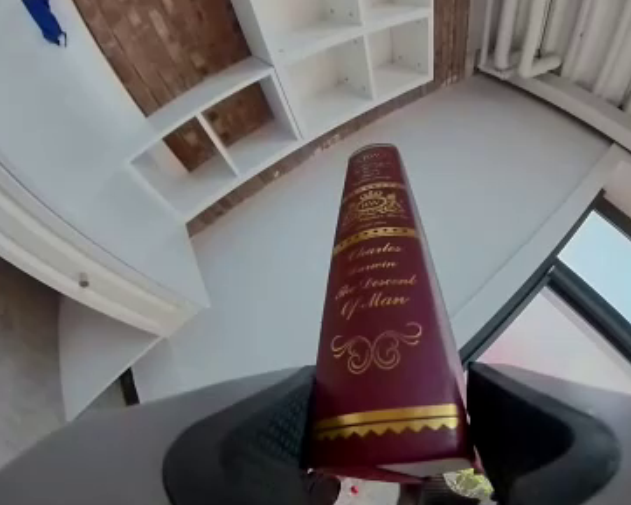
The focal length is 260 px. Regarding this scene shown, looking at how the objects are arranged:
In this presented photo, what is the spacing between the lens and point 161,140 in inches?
34.63

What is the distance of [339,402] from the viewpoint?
7.7 centimetres

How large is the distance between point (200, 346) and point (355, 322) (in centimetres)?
108.0

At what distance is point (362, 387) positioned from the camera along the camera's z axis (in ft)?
0.25

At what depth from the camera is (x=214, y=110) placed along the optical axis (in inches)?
35.66

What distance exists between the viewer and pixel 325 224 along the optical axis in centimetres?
104.9

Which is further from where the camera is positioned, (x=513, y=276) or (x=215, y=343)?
(x=215, y=343)

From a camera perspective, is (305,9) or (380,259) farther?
(305,9)

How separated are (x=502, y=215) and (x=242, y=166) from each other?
3.080 feet

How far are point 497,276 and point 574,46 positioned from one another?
1369 millimetres

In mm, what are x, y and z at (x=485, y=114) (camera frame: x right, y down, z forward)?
(818, -720, 1048)

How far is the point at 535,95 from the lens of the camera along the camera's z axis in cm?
100.2

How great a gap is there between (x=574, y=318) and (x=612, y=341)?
216 mm

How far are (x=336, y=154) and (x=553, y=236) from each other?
3.297 feet

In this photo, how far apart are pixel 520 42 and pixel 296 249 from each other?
154.3cm

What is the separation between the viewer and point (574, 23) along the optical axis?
0.64 metres

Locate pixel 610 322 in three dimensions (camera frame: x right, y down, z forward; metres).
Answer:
(1.185, 0.323, 0.635)

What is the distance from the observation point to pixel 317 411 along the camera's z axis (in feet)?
0.27

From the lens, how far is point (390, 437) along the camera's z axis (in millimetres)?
63

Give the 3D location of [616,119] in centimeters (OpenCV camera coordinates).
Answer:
(137.9, -66.4, 63.8)

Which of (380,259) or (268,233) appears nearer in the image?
(380,259)
